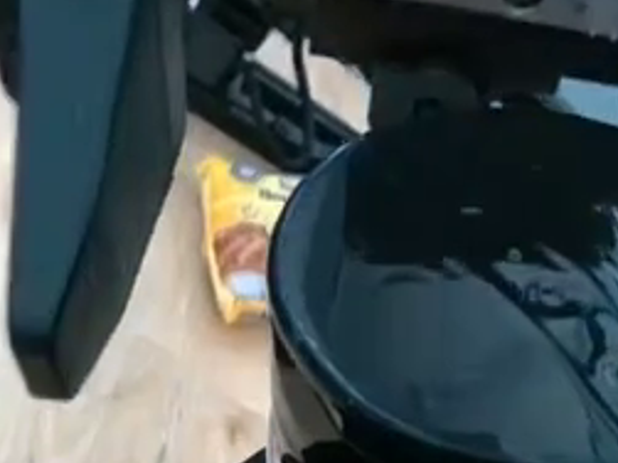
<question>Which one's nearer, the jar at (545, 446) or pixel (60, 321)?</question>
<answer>The jar at (545, 446)</answer>
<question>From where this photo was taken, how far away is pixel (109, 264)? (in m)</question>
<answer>0.085 metres</answer>
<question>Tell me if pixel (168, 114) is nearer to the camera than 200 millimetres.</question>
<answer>Yes</answer>
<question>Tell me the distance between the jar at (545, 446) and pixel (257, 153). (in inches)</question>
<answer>21.3 inches</answer>
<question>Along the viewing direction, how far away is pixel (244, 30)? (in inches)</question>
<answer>21.9 inches</answer>
